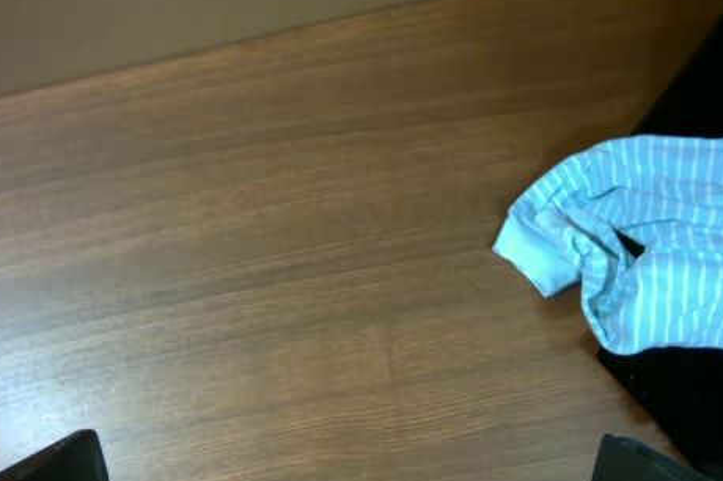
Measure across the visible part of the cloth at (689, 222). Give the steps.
Actual size ≈ 15.3 cm
Edge pixels: (679, 345), (696, 139)
Size in the image = sqrt((696 - 679)^2 + (345 - 139)^2) = 207 px
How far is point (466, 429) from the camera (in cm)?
39.6
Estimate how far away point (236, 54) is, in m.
0.474
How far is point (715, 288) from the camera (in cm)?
33.0
